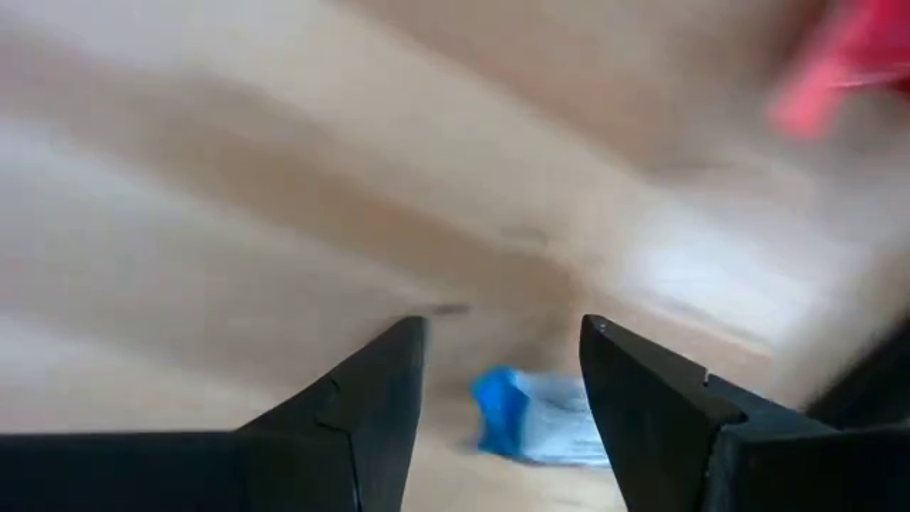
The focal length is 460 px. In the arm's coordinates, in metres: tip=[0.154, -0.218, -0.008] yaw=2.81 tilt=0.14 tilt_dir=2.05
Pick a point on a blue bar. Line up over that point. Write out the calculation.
Blue bar: at (533, 417)
Spot straight below the gripper: (506, 327)
Error right in the picture ~ 0.010 m
Error up in the picture ~ -0.032 m
Picture right, in the arm's axes = (cos(yaw), sin(yaw)) = (cos(2.81), sin(2.81)) = (-0.946, 0.326)
Picture up, in the arm's axes = (-sin(yaw), cos(yaw)) = (-0.326, -0.946)
Move = error right * picture right + error up * picture up = 0.010 * (-0.946, 0.326) + (-0.032) * (-0.326, -0.946) = (0.001, 0.034) m
Target = tip + move = (0.154, -0.218) + (0.001, 0.034) = (0.155, -0.184) m
Length of the move = sqrt(0.001**2 + 0.034**2) = 0.034 m
Lined up already (within 0.02 m)? 0.034 >= 0.02, so no
